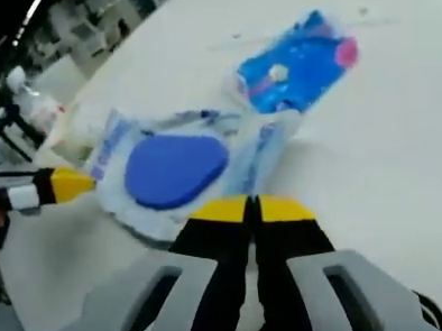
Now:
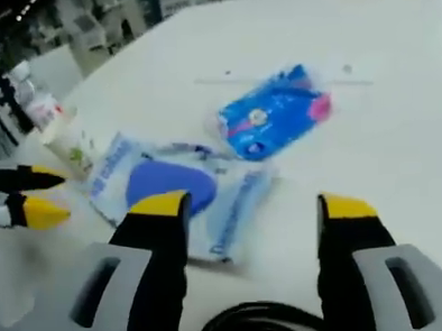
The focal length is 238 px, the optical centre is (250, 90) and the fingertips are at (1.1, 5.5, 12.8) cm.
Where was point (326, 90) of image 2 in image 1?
[348, 34]
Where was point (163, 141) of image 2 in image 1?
[165, 114]
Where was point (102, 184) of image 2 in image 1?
[101, 172]
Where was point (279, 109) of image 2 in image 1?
[301, 60]
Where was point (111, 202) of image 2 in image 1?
[110, 191]
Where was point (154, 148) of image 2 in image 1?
[154, 123]
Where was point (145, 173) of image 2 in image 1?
[147, 152]
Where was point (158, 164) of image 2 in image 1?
[161, 139]
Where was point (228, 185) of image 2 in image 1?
[241, 146]
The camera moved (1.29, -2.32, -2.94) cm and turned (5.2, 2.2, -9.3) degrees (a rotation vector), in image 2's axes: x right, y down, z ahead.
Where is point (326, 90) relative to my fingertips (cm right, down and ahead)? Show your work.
Same point in image 1: (348, 34)
Lens distortion: too large to triangulate
Depth by eye ≈ 31.0 cm
Right of the camera ≈ 10.2 cm
Down from the camera ≈ 0.0 cm
From the fingertips = (right, down, depth) - fingertips = (10.2, 0.0, 31.0) - (1.1, 5.5, 12.8) = (9.1, -5.5, 18.2) cm
Between the fingers? no
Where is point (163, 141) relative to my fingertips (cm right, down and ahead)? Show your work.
Same point in image 1: (165, 114)
Lens distortion: too large to triangulate
Depth by eye ≈ 27.7 cm
Right of the camera ≈ -10.8 cm
Down from the camera ≈ 6.4 cm
From the fingertips = (right, down, depth) - fingertips = (-10.8, 6.4, 27.7) - (1.1, 5.5, 12.8) = (-11.9, 0.9, 14.9) cm
Between the fingers? no
